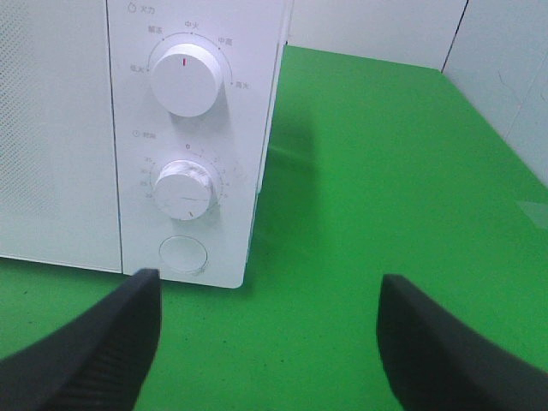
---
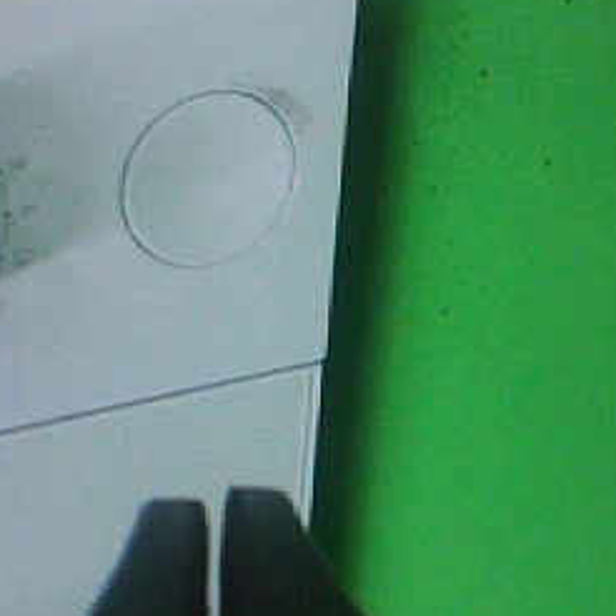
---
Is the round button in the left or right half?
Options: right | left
left
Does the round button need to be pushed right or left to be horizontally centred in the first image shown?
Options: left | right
right
